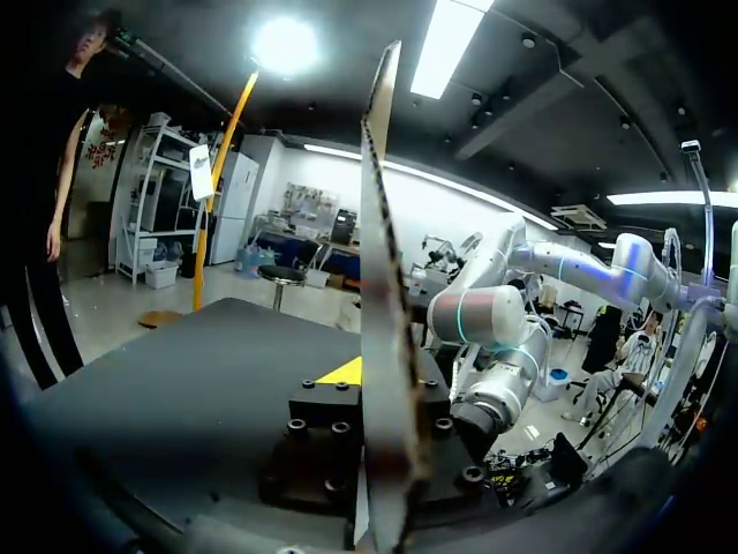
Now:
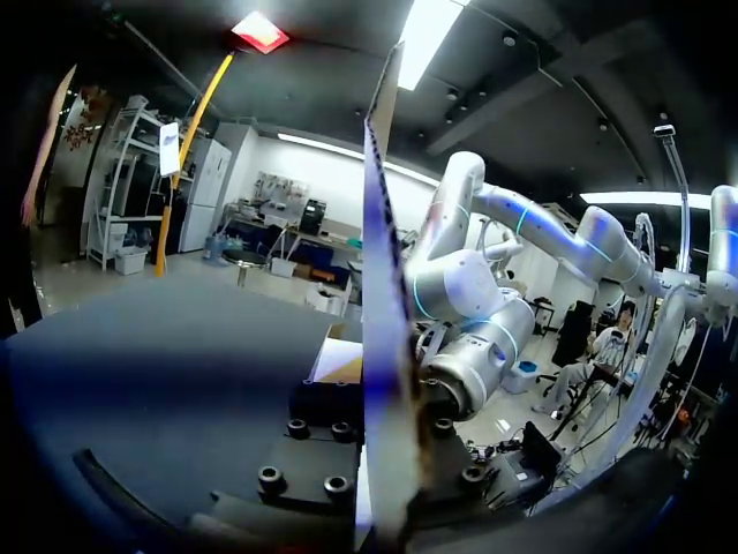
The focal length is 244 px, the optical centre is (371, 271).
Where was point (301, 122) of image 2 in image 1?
[327, 133]
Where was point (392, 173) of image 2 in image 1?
[425, 181]
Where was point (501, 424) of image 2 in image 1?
[530, 431]
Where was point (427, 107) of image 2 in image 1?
[453, 114]
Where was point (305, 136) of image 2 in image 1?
[332, 146]
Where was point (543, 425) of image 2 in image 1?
[572, 433]
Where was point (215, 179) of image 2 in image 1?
[243, 191]
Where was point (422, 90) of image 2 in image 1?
[448, 97]
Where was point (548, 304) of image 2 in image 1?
[578, 307]
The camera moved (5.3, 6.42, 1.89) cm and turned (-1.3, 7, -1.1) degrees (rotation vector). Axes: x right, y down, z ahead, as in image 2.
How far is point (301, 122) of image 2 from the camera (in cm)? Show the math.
In image 1: (327, 133)
Lens distortion: too large to triangulate
Depth ≈ 413.8 cm
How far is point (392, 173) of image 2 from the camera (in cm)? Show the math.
In image 1: (425, 181)
Lens distortion: small
With the camera's turn undone = (425, 181) rotated by (1.3, -7, 1.1) degrees = (396, 177)
Disparity in x = 396 - 392 = 4 px, too small to triangulate
Depth ≈ 484.1 cm
